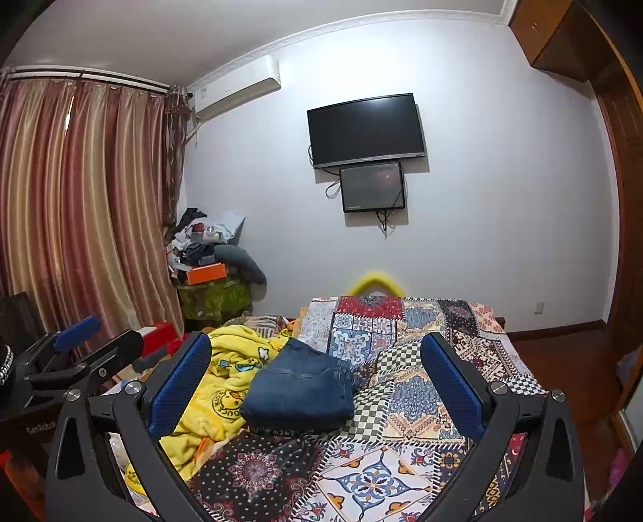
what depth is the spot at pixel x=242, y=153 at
1.703m.
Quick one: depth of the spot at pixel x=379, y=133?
1.288m.
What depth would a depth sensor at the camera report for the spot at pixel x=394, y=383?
0.502m.
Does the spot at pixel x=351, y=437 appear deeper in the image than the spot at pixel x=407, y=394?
Nope.
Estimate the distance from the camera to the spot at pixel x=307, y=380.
0.504m.
